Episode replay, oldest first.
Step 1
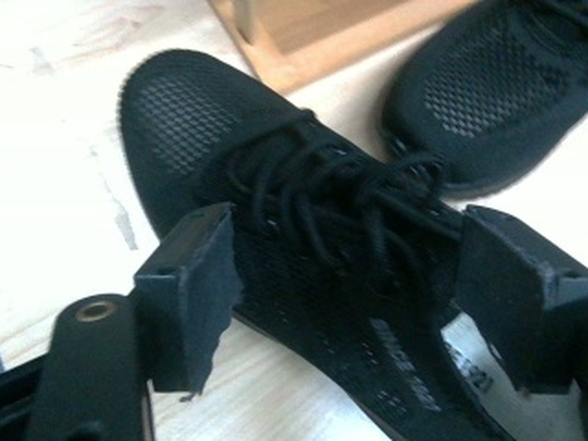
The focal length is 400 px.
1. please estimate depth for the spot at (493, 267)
about 8.3 cm
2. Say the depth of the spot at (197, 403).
about 19.9 cm
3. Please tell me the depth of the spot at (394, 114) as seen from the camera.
about 20.3 cm
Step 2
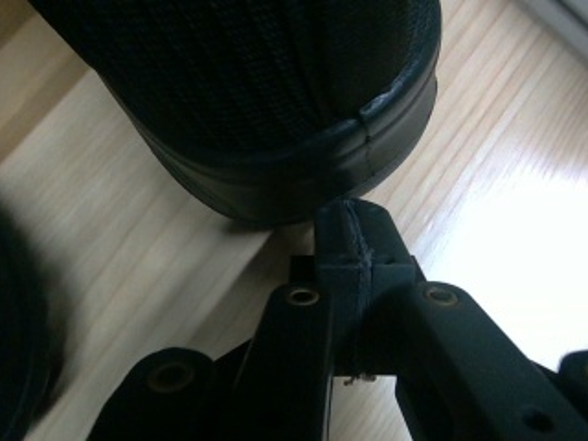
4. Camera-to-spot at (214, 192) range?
about 10.3 cm
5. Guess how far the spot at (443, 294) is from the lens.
about 7.4 cm
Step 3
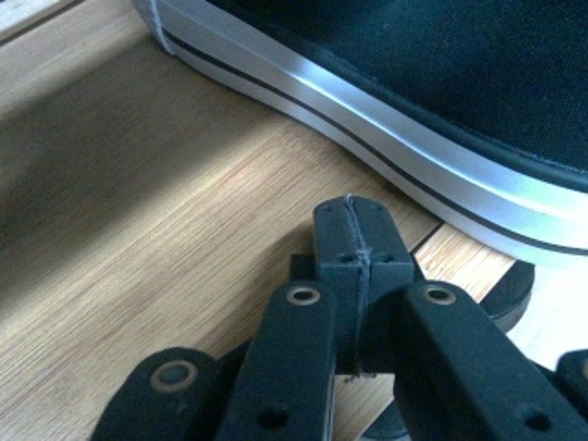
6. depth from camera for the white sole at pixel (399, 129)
about 10.7 cm
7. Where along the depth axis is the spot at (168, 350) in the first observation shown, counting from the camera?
about 7.5 cm
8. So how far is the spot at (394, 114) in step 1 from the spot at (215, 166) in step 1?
about 9.8 cm
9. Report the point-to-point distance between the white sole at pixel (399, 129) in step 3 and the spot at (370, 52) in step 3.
about 2.4 cm
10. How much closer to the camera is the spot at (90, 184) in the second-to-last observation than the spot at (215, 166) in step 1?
2.9 cm
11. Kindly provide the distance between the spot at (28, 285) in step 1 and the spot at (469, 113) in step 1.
about 24.3 cm
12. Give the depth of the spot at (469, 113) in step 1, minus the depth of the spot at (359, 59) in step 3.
8.2 cm
